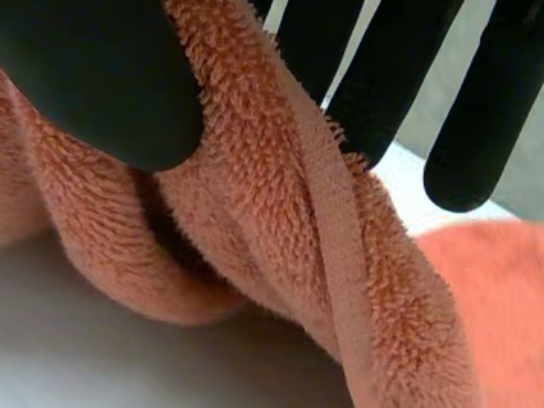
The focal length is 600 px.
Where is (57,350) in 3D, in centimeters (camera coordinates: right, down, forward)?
(-9.4, 6.4, 26.4)

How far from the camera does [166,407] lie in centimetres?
26.0

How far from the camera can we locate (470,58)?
63.6 centimetres

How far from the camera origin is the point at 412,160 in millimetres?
679

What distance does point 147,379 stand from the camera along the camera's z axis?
0.267 meters

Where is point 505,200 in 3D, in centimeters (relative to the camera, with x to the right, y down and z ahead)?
(24.8, -0.4, 63.9)

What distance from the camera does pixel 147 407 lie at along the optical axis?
0.257 m

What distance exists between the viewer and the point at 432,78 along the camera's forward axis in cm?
66.2

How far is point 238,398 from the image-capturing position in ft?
0.905

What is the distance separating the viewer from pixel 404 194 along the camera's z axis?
608mm

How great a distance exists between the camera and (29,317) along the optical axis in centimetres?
27.3

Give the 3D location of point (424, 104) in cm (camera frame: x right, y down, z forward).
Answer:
(17.2, -11.3, 67.5)
